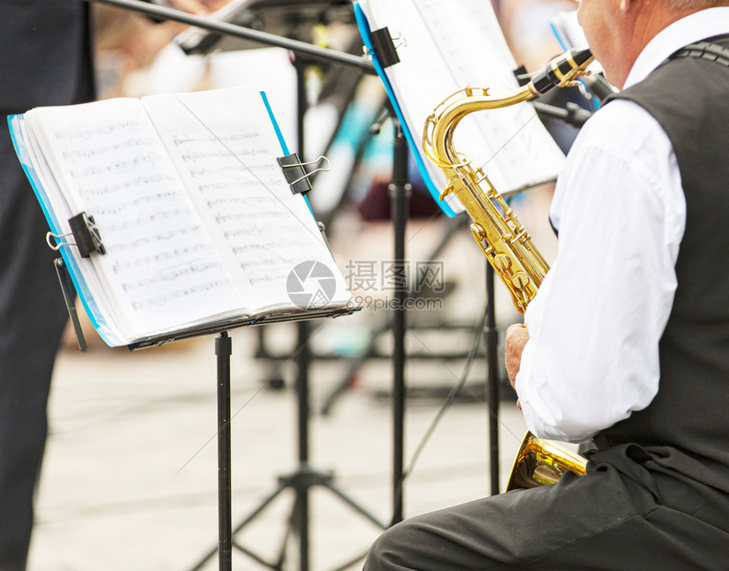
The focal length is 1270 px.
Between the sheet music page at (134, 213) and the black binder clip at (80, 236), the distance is 0.08 m.
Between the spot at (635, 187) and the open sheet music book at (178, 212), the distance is 0.54 m.
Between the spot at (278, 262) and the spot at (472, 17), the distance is 0.56 m.
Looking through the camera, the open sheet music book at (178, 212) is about 1.46 m away.
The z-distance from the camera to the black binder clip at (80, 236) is 1.39 m.
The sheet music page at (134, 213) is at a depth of 1.44 m.
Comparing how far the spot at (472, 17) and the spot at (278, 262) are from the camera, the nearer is the spot at (278, 262).
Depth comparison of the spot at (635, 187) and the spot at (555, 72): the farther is the spot at (555, 72).
